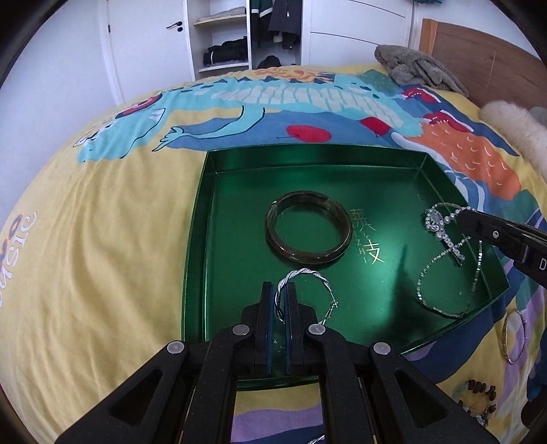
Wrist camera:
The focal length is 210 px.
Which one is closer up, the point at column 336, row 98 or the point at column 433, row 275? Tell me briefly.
The point at column 433, row 275 is in front.
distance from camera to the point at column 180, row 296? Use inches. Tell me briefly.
Approximately 5.9 in.
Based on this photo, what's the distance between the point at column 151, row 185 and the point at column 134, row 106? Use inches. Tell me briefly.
About 24.9 in, straight-line.
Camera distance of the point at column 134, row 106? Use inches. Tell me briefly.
21.1 in.
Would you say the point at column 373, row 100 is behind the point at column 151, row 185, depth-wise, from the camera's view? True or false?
True.
